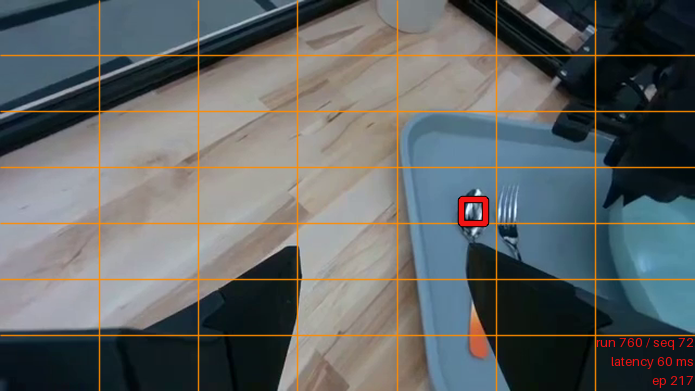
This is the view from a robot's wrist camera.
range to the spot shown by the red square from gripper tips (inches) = 12.0
